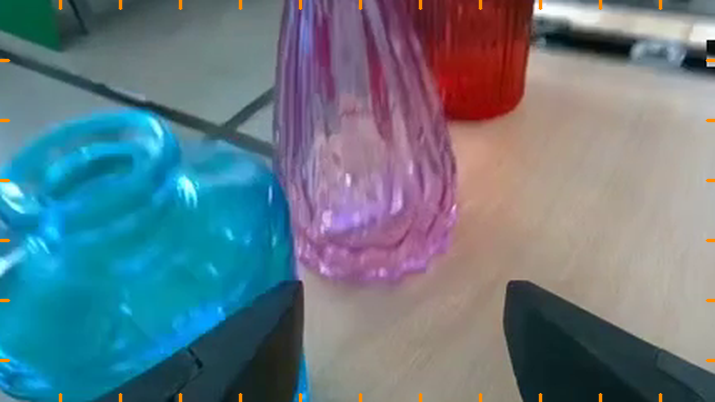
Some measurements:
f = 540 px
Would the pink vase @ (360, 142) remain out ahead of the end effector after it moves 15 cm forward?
No.
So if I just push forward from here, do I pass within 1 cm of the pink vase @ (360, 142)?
No.
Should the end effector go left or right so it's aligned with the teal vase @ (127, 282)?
Left.
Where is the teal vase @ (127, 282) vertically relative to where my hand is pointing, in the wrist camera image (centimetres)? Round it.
1 cm up.
